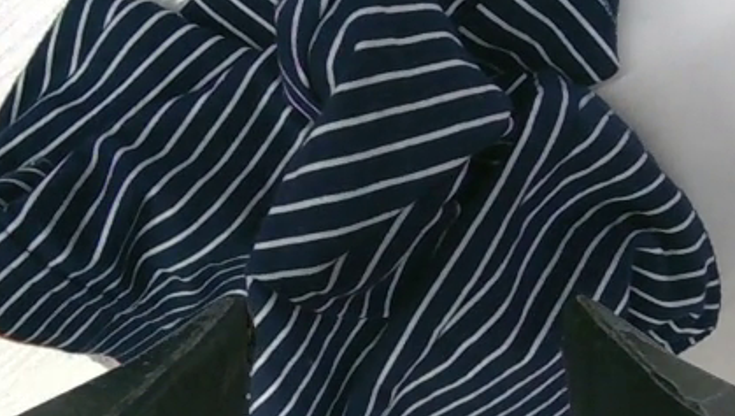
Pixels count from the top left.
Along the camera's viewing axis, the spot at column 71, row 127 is 20.1cm out.
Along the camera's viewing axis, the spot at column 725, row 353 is 21.4cm out.
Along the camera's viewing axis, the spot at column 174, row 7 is 20.6cm out.
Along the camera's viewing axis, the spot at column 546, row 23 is 18.6cm out.
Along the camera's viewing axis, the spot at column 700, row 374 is 9.8cm out.
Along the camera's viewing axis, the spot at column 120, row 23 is 19.6cm out.
